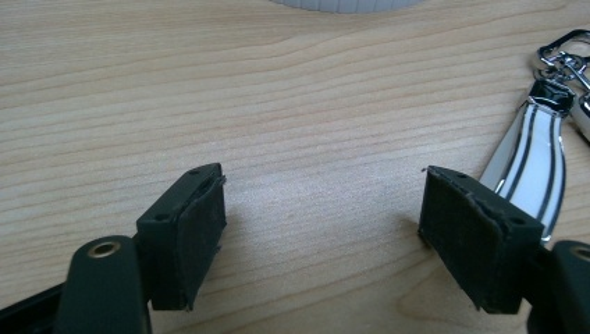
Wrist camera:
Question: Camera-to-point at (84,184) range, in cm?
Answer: The camera is 11.0cm from the point at (84,184).

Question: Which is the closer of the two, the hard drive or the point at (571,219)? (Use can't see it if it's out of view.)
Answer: can't see it

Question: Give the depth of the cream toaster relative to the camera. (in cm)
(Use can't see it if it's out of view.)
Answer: can't see it

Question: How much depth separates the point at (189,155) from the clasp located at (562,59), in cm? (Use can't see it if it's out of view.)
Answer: Something like 2.1cm.

